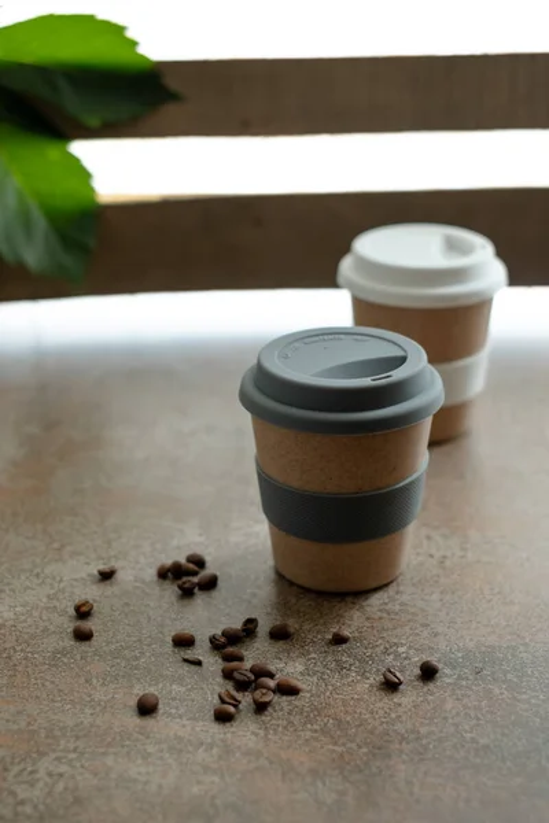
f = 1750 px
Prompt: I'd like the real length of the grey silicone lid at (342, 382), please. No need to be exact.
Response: Around 94 millimeters, longest side.

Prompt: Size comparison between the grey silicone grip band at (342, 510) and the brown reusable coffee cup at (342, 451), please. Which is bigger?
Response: Larger one: the brown reusable coffee cup.

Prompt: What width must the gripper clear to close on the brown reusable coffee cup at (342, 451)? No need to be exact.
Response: Just about 81 millimeters.

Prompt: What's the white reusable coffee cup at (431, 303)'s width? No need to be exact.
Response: About 90 millimeters, judging by the image.

